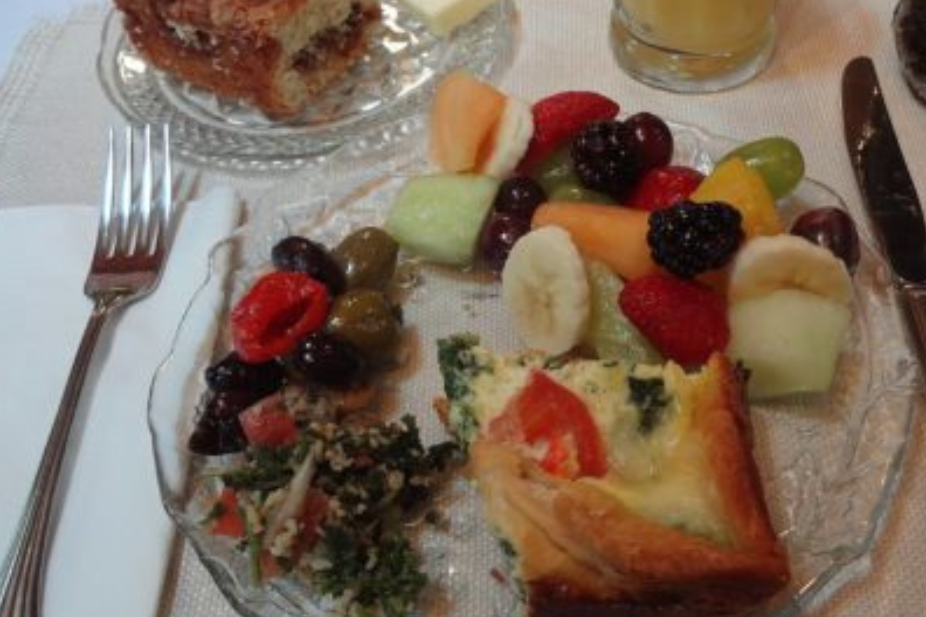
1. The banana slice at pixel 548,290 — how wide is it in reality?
2.4 centimetres
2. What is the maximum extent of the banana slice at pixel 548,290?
3.6 centimetres
